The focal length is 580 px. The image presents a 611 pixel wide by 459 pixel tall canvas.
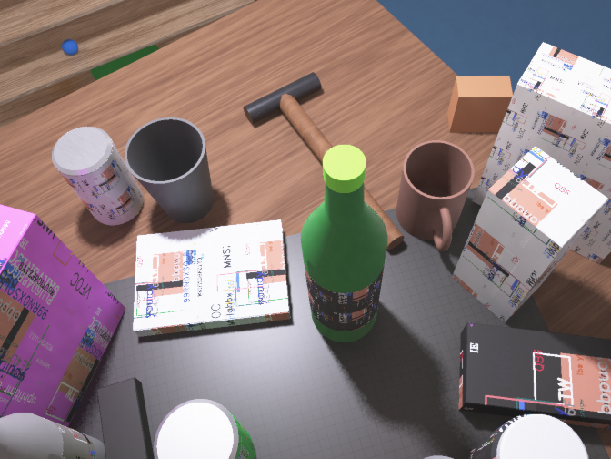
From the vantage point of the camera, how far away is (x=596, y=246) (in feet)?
2.144

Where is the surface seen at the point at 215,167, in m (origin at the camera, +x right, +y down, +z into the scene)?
(-0.119, -0.082, 0.774)

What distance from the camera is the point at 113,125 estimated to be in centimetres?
81.6

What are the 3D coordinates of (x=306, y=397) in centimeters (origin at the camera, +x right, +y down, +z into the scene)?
(0.2, 18.1, 62.6)

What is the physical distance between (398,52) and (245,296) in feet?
1.436

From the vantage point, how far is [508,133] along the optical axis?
1.946ft

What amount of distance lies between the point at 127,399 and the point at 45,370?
0.298 feet

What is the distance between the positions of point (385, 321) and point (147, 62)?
0.521 meters

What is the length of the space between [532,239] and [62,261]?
1.393 feet

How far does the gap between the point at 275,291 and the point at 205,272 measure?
0.087 m

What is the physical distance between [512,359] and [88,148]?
19.91 inches

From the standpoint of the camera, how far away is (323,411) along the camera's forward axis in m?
0.618

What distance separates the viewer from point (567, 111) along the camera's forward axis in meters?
0.526

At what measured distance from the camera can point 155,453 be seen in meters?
0.507

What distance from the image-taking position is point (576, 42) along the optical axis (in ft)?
6.812

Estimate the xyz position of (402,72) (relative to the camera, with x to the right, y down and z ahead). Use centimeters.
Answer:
(14.0, -22.7, 83.3)

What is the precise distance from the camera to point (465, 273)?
2.118ft

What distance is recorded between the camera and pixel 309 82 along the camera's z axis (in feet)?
2.625
